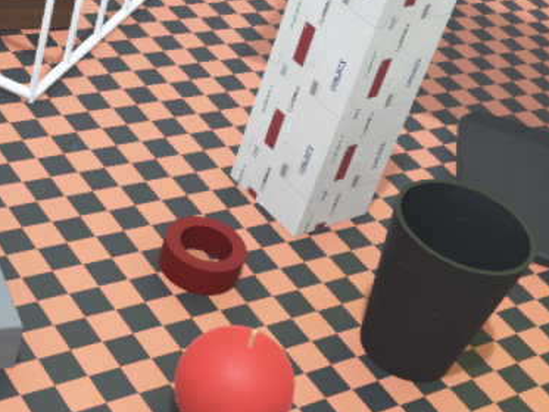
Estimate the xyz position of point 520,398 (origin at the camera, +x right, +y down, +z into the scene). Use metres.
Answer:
(0.143, 0.112, 0.707)

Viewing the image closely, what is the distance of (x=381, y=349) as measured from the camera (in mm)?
685

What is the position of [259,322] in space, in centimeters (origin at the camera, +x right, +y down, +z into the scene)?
(-0.8, 6.7, 69.2)

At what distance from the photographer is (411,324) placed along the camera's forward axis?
26.04 inches

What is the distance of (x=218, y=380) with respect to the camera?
0.578m

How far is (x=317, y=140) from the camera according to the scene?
2.398 ft

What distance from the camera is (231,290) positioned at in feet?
2.322

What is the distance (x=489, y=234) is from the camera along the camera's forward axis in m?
0.693

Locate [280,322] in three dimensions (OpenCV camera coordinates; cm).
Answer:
(0.3, 6.8, 69.8)

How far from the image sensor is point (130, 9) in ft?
3.032

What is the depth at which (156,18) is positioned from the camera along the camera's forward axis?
3.082 feet

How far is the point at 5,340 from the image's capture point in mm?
593
